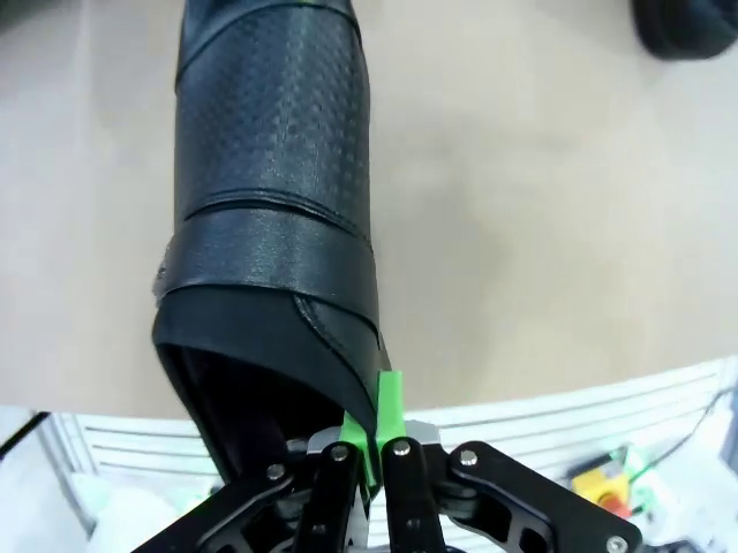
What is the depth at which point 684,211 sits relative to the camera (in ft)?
0.917

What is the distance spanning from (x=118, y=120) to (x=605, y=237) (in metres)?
0.369

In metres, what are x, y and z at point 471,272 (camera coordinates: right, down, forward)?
(0.069, -0.007, 0.285)

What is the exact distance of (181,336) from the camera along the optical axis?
0.097 m

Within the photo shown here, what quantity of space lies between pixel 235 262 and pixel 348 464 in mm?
59

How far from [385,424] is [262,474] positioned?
39mm

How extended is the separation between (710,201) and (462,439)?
38.3cm

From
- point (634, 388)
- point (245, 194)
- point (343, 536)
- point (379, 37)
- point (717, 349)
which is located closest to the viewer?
point (343, 536)

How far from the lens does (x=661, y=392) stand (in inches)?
19.03

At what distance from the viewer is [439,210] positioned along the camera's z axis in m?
0.273

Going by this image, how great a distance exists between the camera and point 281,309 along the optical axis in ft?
0.338

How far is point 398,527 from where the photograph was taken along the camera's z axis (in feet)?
0.259

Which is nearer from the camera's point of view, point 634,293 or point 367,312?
point 367,312

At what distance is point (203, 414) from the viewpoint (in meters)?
0.120

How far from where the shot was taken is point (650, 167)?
26.9 cm

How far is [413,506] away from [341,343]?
46 millimetres

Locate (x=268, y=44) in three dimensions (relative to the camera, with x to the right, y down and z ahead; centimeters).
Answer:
(-3.1, -7.3, 11.1)

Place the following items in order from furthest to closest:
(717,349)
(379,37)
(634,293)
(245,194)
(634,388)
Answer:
1. (634,388)
2. (717,349)
3. (634,293)
4. (379,37)
5. (245,194)

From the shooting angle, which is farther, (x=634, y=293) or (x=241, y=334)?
(x=634, y=293)

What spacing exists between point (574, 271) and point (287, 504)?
267 mm

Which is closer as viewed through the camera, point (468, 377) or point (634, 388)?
point (468, 377)

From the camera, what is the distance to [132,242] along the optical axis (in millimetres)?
268

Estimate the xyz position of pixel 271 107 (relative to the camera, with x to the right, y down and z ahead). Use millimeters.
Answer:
(-28, -50, 110)
